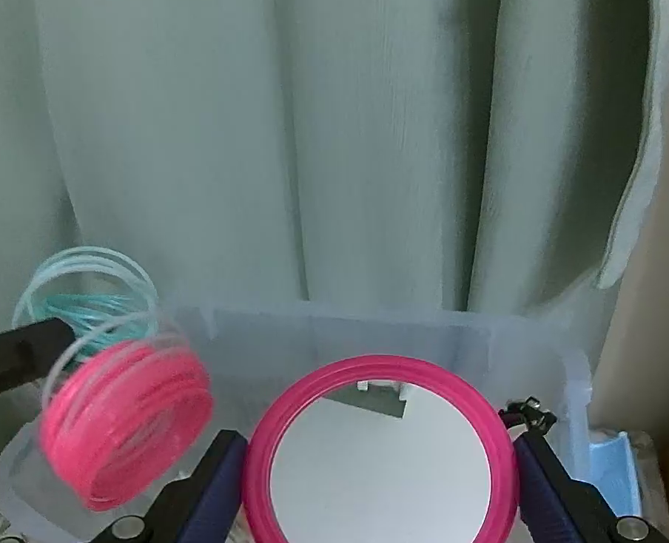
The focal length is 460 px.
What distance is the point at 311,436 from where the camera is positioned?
112mm

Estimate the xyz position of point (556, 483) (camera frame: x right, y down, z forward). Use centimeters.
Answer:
(4.7, 4.4, 8.0)

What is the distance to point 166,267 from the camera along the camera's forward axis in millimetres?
364

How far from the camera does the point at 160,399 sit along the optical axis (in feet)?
0.444

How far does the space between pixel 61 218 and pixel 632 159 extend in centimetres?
50.5

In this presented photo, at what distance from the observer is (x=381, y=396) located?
119 mm

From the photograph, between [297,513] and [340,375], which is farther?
[340,375]

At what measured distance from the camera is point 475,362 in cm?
26.2

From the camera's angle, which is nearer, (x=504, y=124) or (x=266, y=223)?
(x=504, y=124)

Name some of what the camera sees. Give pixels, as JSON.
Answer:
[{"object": "loose coil toy", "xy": [126, 423]}, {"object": "pink-rimmed mirror", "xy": [380, 477]}, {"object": "clear container", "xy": [576, 385]}]

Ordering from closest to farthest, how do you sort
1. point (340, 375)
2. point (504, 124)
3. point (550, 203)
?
point (340, 375) → point (504, 124) → point (550, 203)

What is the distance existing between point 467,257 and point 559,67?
0.484 feet

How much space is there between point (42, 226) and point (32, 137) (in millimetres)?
96

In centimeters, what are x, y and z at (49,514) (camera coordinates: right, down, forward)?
(-28.6, 22.6, 33.3)

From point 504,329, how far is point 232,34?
0.262 metres

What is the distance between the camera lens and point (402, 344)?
275 millimetres

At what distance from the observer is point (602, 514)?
0.221 ft

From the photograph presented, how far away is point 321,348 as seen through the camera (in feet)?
0.983
